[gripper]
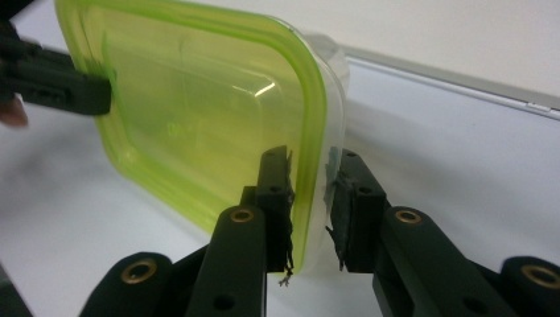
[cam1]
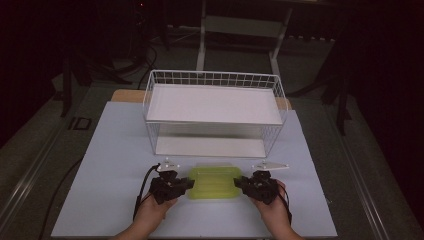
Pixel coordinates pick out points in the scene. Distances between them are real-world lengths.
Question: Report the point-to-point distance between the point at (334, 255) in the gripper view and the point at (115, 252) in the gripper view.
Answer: About 5.5 in

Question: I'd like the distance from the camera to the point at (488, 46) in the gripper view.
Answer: About 6.6 in

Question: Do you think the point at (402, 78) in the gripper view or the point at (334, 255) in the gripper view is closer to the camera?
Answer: The point at (334, 255) in the gripper view

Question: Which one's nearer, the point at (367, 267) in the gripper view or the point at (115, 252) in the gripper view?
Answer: The point at (367, 267) in the gripper view

